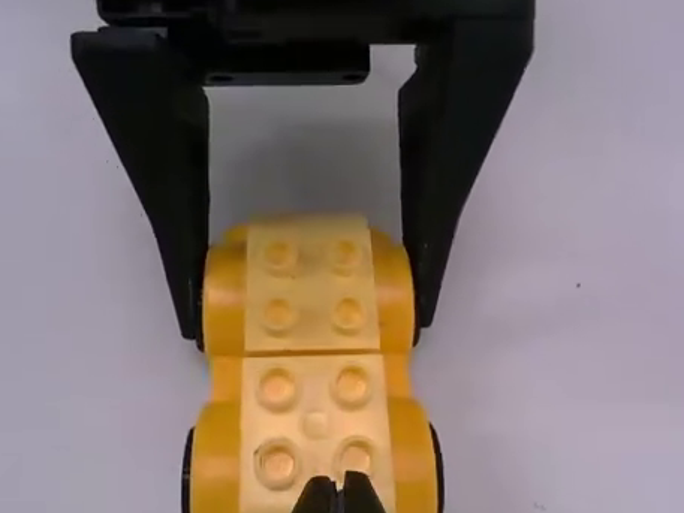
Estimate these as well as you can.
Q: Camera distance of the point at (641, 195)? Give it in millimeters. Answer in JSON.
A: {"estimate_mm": 220}
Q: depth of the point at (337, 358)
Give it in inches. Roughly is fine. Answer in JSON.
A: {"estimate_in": 5}
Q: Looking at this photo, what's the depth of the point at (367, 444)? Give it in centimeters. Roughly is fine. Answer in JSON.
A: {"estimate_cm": 13}
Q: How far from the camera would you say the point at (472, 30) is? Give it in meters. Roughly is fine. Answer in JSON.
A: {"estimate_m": 0.13}
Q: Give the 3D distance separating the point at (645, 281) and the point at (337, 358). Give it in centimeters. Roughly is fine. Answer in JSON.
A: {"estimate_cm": 12}
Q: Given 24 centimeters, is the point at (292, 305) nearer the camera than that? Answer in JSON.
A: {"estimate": true}
